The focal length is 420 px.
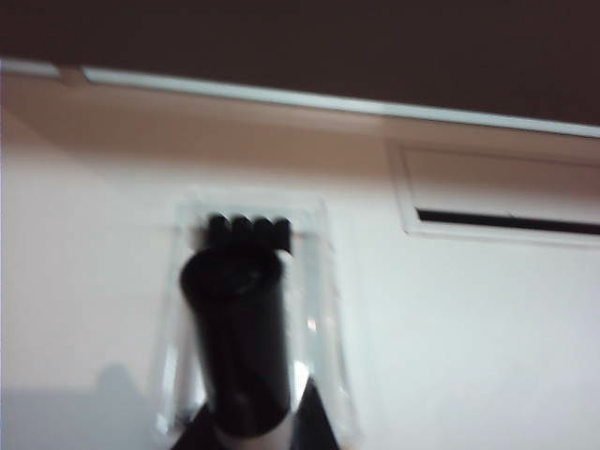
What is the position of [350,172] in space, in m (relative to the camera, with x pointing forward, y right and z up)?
(0.385, 0.038, 0.049)

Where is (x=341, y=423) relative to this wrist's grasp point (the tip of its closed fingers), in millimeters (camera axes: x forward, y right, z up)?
(154, 29, -77)

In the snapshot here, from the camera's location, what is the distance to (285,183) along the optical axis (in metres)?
0.366

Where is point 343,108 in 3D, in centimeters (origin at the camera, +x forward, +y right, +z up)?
(43.8, 3.7, 12.1)

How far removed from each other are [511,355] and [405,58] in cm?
26.1

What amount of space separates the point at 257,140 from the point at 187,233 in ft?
0.439

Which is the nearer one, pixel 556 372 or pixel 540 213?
pixel 556 372

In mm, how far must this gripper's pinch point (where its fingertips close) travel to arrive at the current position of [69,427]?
194

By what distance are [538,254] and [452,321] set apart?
0.362 ft

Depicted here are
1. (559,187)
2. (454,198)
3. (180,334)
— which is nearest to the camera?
(180,334)

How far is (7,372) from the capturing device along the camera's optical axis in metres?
0.243

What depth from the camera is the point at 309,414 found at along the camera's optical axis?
83 mm

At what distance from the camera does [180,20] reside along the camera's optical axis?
0.353 m

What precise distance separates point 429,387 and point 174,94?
34.6 cm

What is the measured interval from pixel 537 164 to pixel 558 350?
20.6 centimetres

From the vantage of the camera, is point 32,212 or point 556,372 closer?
point 556,372

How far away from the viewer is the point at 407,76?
0.399 metres

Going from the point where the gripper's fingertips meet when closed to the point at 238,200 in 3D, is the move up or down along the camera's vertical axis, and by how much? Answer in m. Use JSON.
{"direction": "up", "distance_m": 0.058}

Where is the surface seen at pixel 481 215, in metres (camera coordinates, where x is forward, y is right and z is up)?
(0.373, 0.151, 0.010)

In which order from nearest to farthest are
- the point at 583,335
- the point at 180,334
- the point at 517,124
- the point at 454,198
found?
the point at 180,334 → the point at 583,335 → the point at 454,198 → the point at 517,124

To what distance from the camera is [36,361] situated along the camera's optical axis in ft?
0.816

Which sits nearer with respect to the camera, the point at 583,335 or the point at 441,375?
the point at 441,375

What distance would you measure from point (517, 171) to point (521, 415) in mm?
241

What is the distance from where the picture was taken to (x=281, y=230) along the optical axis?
0.310 m

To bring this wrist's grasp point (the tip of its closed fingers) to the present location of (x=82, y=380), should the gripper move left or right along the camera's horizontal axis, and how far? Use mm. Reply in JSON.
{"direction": "left", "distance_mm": 121}

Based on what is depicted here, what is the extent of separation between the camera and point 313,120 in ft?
1.395

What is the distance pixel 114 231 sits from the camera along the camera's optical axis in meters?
0.312
